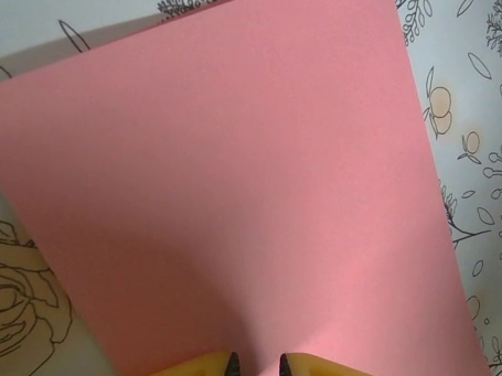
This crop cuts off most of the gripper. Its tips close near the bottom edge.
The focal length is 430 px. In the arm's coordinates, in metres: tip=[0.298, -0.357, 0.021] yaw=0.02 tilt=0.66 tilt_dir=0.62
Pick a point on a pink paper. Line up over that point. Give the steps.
Pink paper: pixel (219, 174)
Going straight down, the gripper lands at: (250, 365)
Error right in the picture ≈ -0.007 m
Error up in the picture ≈ 0.043 m
Picture right, in the arm's axes = (cos(yaw), sin(yaw)) = (cos(0.02), sin(0.02)) = (1.000, 0.020)
Picture up, in the arm's axes = (-sin(yaw), cos(yaw)) = (-0.020, 1.000)
Move = error right × picture right + error up × picture up = -0.007 × (1.000, 0.020) + 0.043 × (-0.020, 1.000) = (-0.008, 0.043) m
Goal = tip + move = (0.298, -0.357) + (-0.008, 0.043) = (0.290, -0.314) m
Distance to move = √((-0.008)² + 0.043²) = 0.044 m
Already lined up (within 0.02 m)? 0.044 ≥ 0.02, so no
